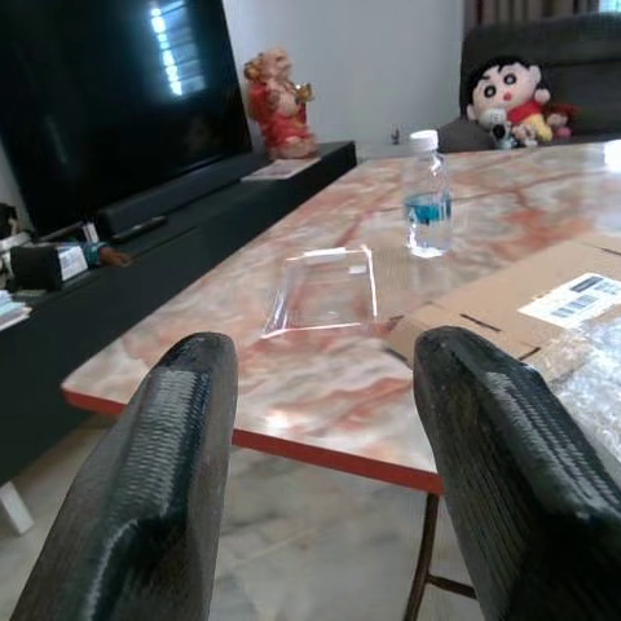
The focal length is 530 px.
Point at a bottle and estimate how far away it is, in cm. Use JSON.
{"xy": [428, 210], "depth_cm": 57.5}
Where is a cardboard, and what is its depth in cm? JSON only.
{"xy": [485, 304], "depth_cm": 45.3}
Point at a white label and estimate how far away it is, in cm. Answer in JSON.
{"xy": [584, 298], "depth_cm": 44.1}
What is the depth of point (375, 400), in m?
0.387
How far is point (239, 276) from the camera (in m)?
0.661
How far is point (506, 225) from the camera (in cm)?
65.5
